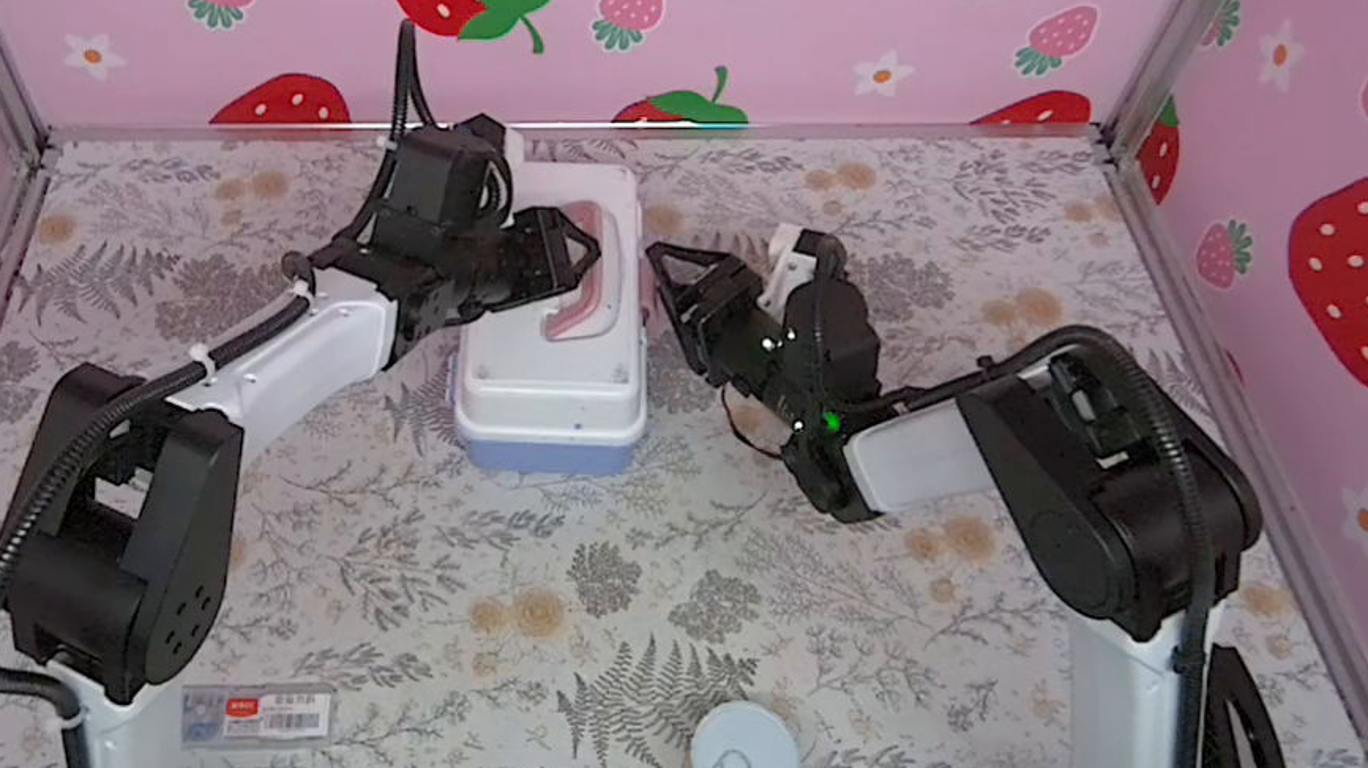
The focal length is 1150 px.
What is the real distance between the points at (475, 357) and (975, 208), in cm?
58.9
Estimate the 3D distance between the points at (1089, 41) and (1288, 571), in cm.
54.3
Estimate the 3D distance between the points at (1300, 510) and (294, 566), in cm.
87.3
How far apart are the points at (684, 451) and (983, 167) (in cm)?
48.3
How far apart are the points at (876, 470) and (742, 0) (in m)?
0.560
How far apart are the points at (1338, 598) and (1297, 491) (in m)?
0.098
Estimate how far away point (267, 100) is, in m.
1.255
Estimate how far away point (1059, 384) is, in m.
0.631
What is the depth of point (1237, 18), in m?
1.097
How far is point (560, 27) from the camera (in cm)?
118.5
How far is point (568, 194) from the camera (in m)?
1.006
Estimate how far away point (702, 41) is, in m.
1.186
